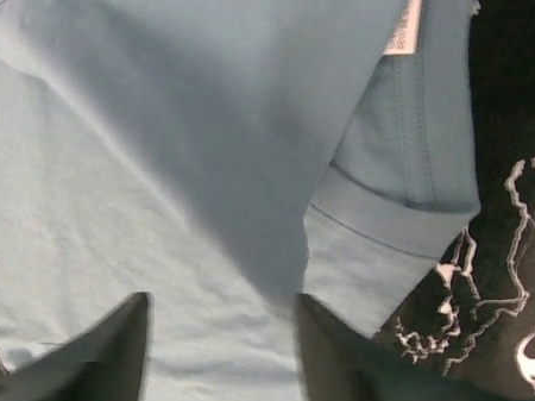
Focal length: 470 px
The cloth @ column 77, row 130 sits 169 mm from the gripper's fingertips.
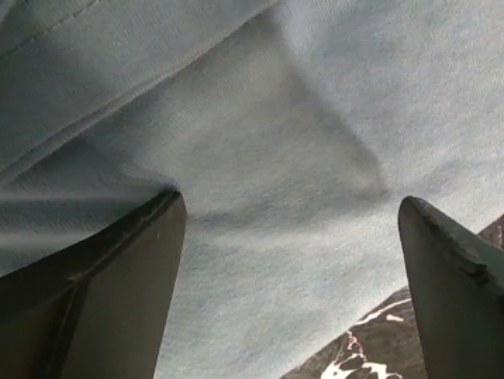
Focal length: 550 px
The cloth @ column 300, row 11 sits 55 mm from the gripper's fingertips.
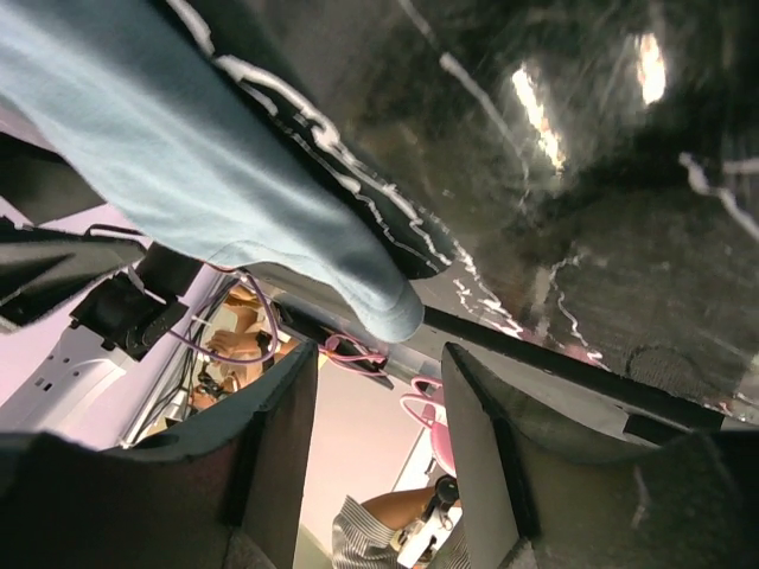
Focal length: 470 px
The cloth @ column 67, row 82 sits 117 mm from the gripper's fingertips.
